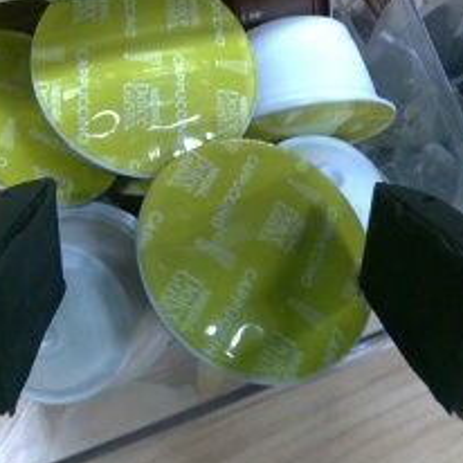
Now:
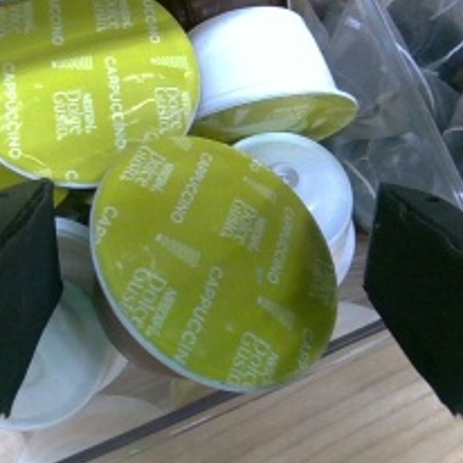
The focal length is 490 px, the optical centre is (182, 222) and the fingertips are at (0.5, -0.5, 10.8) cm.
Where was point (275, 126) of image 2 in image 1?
[319, 129]
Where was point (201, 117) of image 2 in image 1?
[255, 119]
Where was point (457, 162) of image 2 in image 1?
out of view
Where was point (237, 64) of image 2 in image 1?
[289, 68]
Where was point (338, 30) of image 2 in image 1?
[370, 43]
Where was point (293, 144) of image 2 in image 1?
[333, 147]
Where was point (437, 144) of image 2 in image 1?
out of view
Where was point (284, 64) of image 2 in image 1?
[331, 70]
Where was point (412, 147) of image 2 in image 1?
[432, 157]
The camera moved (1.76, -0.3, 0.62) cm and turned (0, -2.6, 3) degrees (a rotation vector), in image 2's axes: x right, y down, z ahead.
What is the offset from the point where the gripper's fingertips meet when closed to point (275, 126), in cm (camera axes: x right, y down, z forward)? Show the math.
In image 1: (319, 129)
Lens distortion: small
Corrected for the turn = (319, 129) rotated by (0, 2.6, -3) degrees = (338, 120)
Shift in x = 338 - 275 = 63 px
Pixels from centre = 338 - 182 = 156 px
Depth = (focal length * move right - pixels from centre * move ahead) / shift = (490 * 1.76 - 156 * 0.62) / 63 = (862.4 - 96.72) / 63 = 765.68 / 63 = 12.2 cm
Right of the camera = (x - centre x) * depth / focal length = (275 - 182) * 12.2 / 490 = 2.3 cm
Down from the camera = (y - centre y) * depth / focal length = (126 - 222) * 12.2 / 490 = -2.4 cm
From the fingertips = (right, down, depth) - fingertips = (2.3, -2.4, 12.2) - (0.5, -0.5, 10.8) = (1.8, -1.9, 1.4) cm
If I closed now, would that point be between the fingertips? no
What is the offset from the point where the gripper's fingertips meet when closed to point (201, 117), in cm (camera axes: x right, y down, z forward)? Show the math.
In image 1: (255, 119)
Lens distortion: small
Corrected for the turn = (255, 119) rotated by (0, 2.6, -3) degrees = (272, 114)
Shift in x = 272 - 201 = 71 px
Pixels from centre = 272 - 182 = 90 px
Depth = (focal length * move right - pixels from centre * move ahead) / shift = (490 * 1.76 - 90 * 0.62) / 71 = (862.4 - 55.8) / 71 = 806.6 / 71 = 11.4 cm
Right of the camera = (x - centre x) * depth / focal length = (201 - 182) * 11.4 / 490 = 0.4 cm
Down from the camera = (y - centre y) * depth / focal length = (117 - 222) * 11.4 / 490 = -2.4 cm
From the fingertips = (right, down, depth) - fingertips = (0.4, -2.4, 11.4) - (0.5, -0.5, 10.8) = (-0.1, -1.9, 0.6) cm
If I closed now, would that point be between the fingertips? maybe
